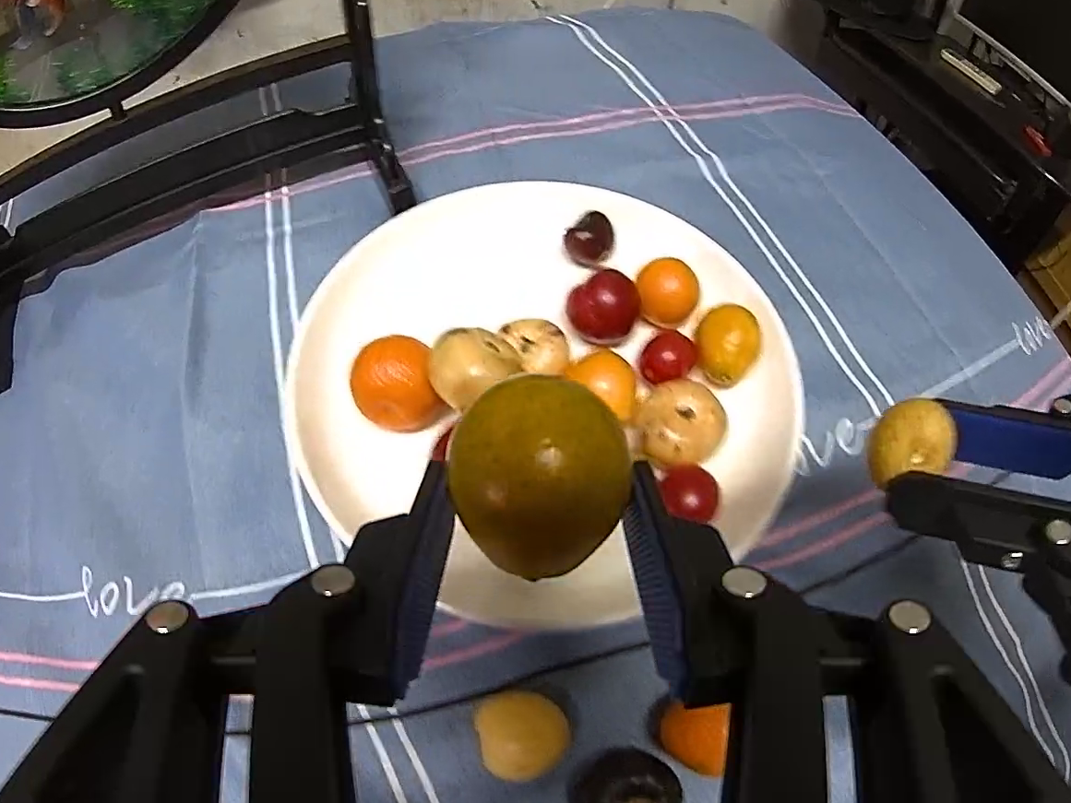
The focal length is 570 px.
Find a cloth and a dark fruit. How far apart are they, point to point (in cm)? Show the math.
Cloth: pixel (128, 475), depth: about 24.3 cm
Dark fruit: pixel (589, 237), depth: about 32.3 cm
Difference across the image: about 28.5 cm
Depth difference = 32.3 - 24.3 = 8.0 cm
Distance = sqrt(difference across the image^2 + depth difference^2) = sqrt(28.5^2 + 8.0^2) = 29.6 cm
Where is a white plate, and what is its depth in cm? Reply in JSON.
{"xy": [471, 258], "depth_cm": 32.9}
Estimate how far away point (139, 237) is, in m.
0.35
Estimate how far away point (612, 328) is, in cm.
28.6
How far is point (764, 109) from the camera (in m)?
0.44
